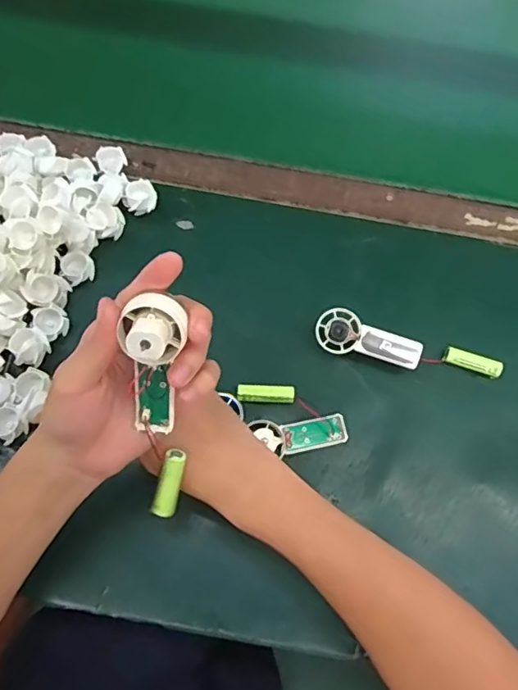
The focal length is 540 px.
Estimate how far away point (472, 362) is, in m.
0.49
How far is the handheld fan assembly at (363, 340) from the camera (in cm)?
48.7
